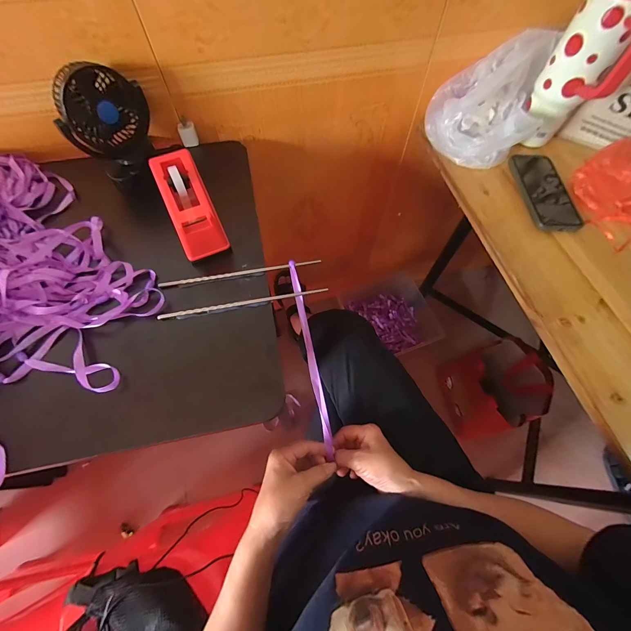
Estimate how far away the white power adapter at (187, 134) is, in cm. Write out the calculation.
Opposite edges: (184, 122), (192, 147)
Physical size ≈ 4.7 cm
Size in pixels = √((192 − 184)² + (147 − 122)²) = 26 px
Focal length ≈ 300 px
Depth = focal length × physical size / size in pixels = 300 × 4.7 / 26 = 54.2 cm
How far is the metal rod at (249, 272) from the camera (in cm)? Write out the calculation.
Opposite edges: (158, 286), (321, 262)
Physical size ≈ 22.9 cm
Size in pixels = √((321 − 158)² + (286 − 262)²) = 165 px
Depth = focal length × physical size / size in pixels = 300 × 22.9 / 165 = 41.6 cm
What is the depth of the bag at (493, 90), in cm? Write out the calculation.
Opposite edges: (424, 127), (562, 34)
Physical size ≈ 29.2 cm
Size in pixels = √((562 − 424)² + (127 − 34)²) = 166 px
Depth = focal length × physical size / size in pixels = 300 × 29.2 / 166 = 52.8 cm
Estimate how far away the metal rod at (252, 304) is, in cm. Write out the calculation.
Opposite edges: (157, 318), (327, 291)
Physical size ≈ 22.9 cm
Size in pixels = √((327 − 157)² + (318 − 291)²) = 172 px
Depth = focal length × physical size / size in pixels = 300 × 22.9 / 172 = 39.9 cm
